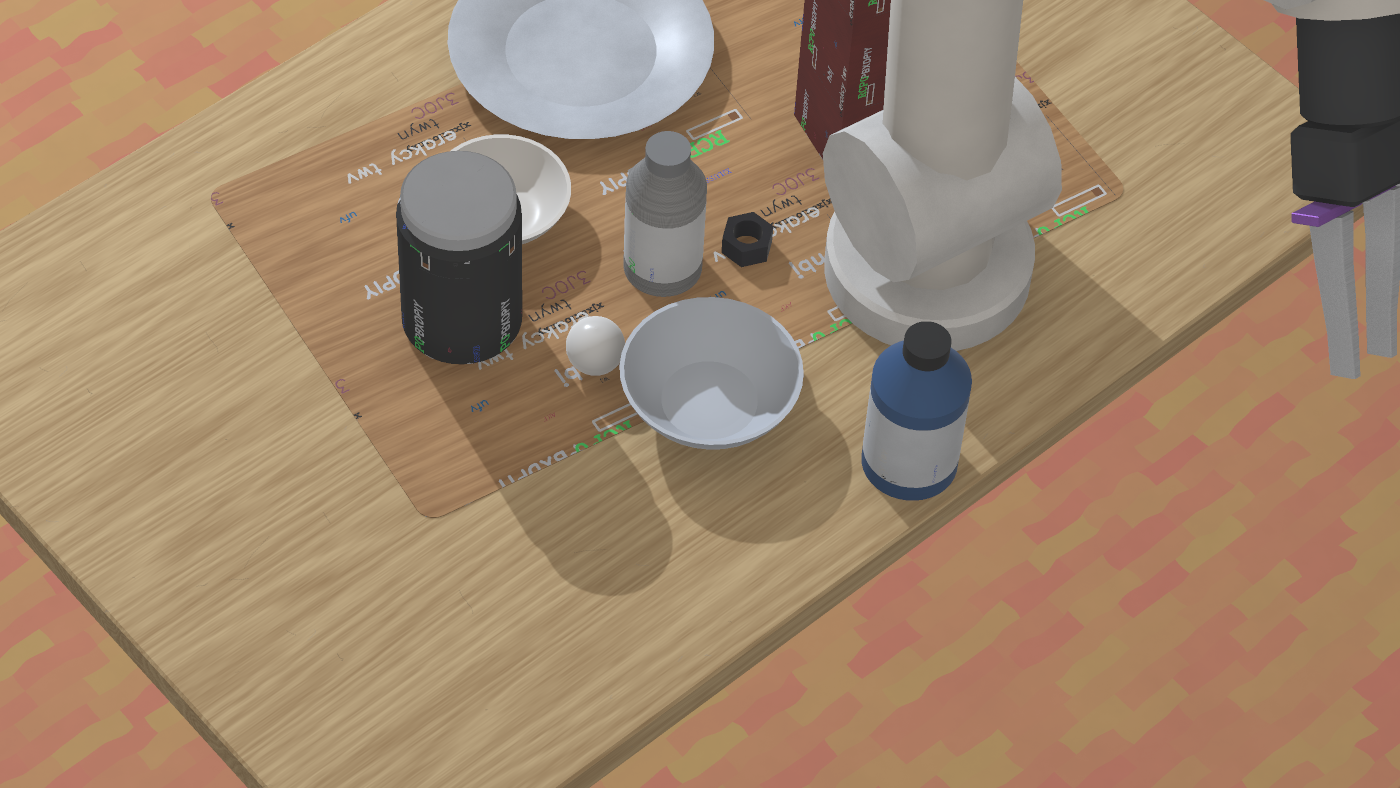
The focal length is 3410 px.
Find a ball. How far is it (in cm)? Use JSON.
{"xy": [595, 345], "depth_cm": 226.2}
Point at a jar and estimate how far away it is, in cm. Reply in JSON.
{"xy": [460, 257], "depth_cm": 219.7}
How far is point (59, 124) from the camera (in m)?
3.306
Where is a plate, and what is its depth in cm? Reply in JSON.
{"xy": [581, 61], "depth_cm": 245.3}
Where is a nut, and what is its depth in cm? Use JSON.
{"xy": [747, 250], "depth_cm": 233.9}
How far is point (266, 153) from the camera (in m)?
2.397
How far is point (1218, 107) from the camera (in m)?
2.457
